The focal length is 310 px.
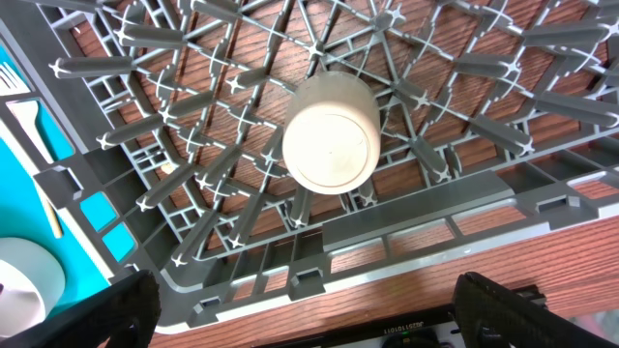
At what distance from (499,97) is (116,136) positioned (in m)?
0.292

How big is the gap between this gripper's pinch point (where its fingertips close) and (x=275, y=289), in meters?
0.183

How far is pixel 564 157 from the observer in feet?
0.867

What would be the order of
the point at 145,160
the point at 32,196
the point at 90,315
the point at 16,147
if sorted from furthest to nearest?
the point at 32,196 > the point at 145,160 > the point at 16,147 > the point at 90,315

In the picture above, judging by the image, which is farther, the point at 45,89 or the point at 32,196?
the point at 32,196

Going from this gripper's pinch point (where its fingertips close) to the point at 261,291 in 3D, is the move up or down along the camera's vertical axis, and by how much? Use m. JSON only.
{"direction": "down", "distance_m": 0.066}

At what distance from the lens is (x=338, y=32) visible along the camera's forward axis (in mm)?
258

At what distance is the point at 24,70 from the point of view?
0.239 metres

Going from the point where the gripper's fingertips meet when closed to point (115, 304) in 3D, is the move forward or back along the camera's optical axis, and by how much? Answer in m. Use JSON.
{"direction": "back", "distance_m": 0.021}

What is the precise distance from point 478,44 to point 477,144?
8.7 cm

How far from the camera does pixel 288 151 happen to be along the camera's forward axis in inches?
7.13

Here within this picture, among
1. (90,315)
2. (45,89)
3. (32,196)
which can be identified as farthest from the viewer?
(32,196)

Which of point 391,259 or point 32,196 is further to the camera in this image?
point 32,196

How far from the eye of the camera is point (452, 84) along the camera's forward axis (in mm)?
270

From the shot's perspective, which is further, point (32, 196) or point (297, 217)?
point (32, 196)

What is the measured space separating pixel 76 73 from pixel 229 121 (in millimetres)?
121

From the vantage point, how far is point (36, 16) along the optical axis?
0.853ft

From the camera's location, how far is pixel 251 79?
22.5 cm

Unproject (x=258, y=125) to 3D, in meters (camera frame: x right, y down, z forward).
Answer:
(-0.045, -0.044, 0.294)

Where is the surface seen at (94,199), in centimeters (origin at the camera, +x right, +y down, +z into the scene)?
(-23.2, 3.0, 34.0)

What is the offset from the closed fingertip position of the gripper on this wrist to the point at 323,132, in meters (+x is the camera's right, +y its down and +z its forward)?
(0.009, -0.057, 0.080)

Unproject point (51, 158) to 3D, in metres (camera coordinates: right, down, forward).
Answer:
(-0.263, -0.015, 0.320)

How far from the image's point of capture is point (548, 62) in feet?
0.844

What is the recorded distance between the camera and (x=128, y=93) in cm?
28.4

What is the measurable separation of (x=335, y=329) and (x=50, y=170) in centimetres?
32.7

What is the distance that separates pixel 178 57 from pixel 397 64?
18.7cm

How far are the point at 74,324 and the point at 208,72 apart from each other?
0.250 m
